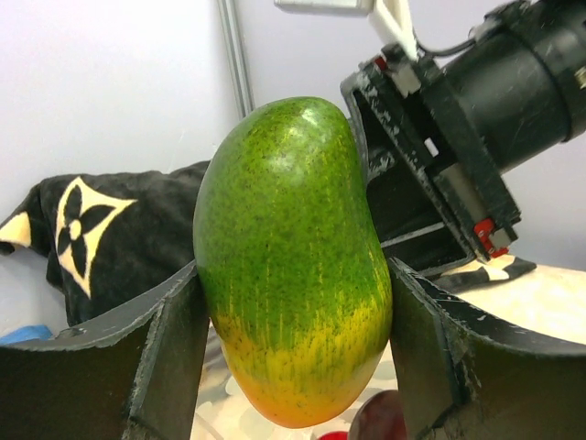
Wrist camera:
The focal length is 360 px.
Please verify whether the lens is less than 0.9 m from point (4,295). yes
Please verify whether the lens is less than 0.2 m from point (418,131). yes
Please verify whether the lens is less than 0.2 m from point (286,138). yes
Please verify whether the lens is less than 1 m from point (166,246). yes
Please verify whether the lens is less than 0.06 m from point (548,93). no
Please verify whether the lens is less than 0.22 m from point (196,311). yes
